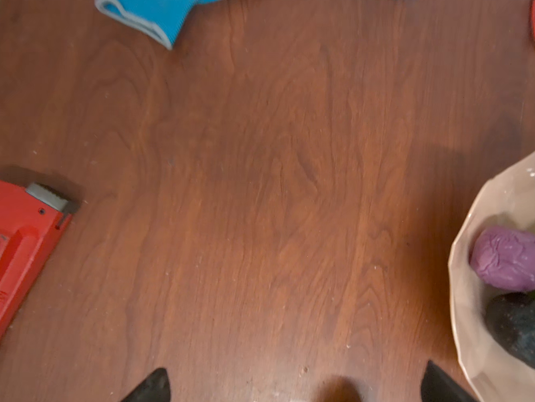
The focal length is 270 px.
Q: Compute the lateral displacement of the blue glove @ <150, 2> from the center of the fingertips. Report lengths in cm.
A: 12.4 cm left to line up with the blue glove @ <150, 2>.
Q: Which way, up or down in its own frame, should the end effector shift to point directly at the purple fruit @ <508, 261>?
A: In the end effector's frame, pointing straight at the purple fruit @ <508, 261> requires the gripper to move down.
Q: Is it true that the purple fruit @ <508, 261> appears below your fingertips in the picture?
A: No.
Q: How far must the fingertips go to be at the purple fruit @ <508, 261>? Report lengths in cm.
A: That's about 23.8 cm.
